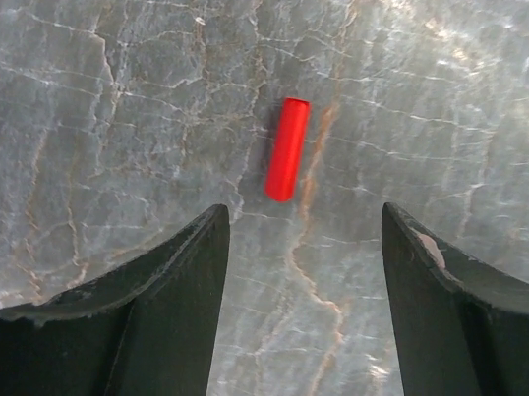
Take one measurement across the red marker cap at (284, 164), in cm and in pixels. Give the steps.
Physical span ≈ 4.3 cm
Opposite edges: (277, 201), (298, 99)
Apparent span = √((298 − 277)² + (201 − 99)²) = 104 px
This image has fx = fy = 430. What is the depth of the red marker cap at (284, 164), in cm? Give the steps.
Distance = focal length × physical span / apparent span = 430 × 4.3 / 104 = 17.8 cm
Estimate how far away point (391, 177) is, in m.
0.200
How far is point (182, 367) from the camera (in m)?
0.091
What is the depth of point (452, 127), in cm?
20.0
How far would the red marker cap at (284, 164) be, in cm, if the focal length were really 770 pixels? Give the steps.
Distance = focal length × physical span / apparent span = 770 × 4.3 / 104 = 31.8 cm
